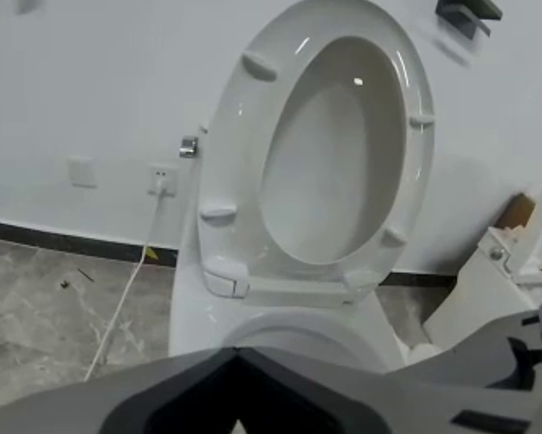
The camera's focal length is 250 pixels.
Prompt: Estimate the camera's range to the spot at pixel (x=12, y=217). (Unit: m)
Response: about 0.598 metres

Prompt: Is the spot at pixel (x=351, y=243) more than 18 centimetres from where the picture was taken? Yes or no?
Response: yes

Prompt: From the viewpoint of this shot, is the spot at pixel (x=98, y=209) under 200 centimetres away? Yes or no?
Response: yes

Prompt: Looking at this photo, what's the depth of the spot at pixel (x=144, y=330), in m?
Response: about 0.606 metres

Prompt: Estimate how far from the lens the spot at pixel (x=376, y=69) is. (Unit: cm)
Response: about 31.0 centimetres

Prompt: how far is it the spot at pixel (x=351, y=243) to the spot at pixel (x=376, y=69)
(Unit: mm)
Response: about 261 millimetres

